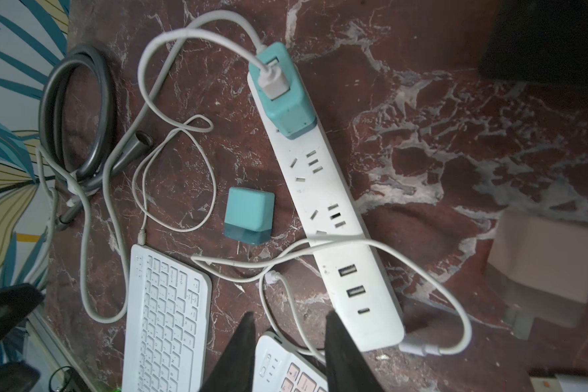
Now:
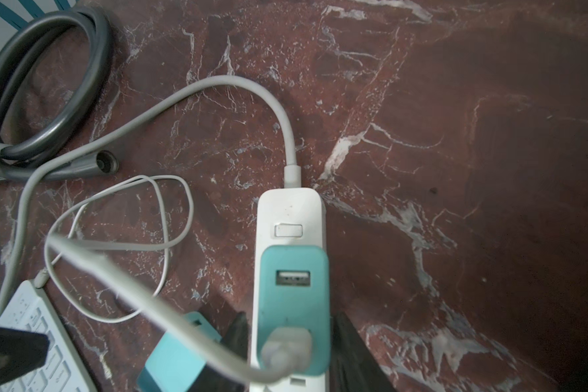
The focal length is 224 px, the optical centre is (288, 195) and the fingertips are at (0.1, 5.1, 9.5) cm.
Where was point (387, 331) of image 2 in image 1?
[365, 115]
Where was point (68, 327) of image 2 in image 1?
[172, 255]
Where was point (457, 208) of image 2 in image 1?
[382, 2]
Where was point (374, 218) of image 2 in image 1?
[331, 50]
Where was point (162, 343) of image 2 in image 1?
[228, 204]
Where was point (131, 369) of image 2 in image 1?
[221, 249]
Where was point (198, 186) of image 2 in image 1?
[210, 114]
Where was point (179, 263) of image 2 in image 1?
[220, 169]
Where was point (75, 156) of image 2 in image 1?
[123, 144]
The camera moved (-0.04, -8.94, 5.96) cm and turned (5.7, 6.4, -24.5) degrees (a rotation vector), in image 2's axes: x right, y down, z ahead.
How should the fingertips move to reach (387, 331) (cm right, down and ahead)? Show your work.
Match in image 1: (365, 115)
Lens distortion: small, but non-square pixels can throw off triangulation
Estimated depth ≈ 13.0 cm
Right of the camera ≈ 5.8 cm
Down from the camera ≈ 7.4 cm
From the fingertips = (right, down, depth) - fingertips = (5.8, 7.4, 13.0) - (0.1, 5.1, 9.5) = (5.7, 2.3, 3.5) cm
Between the fingers? no
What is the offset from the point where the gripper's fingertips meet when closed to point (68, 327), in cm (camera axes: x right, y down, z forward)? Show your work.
Match in image 1: (172, 255)
Lens distortion: small
With the camera's turn undone = (172, 255) rotated by (-5.7, -6.4, 24.5) degrees = (115, 219)
Disparity in y = 219 - 327 = -108 px
Pixels from centre = 219 - 195 = 24 px
Depth = (focal length · move down - pixels from centre · move ahead) / disparity = (224 · (-8.94) - 24 · 5.96) / (-108) = (-2002.56 - 143.04) / (-108) = -2145.6 / (-108) = 19.9 cm
Right of the camera ≈ -19.6 cm
Down from the camera ≈ 11.0 cm
From the fingertips = (right, down, depth) - fingertips = (-19.6, 11.0, 19.9) - (0.1, 5.1, 9.5) = (-19.7, 5.9, 10.4) cm
Between the fingers? no
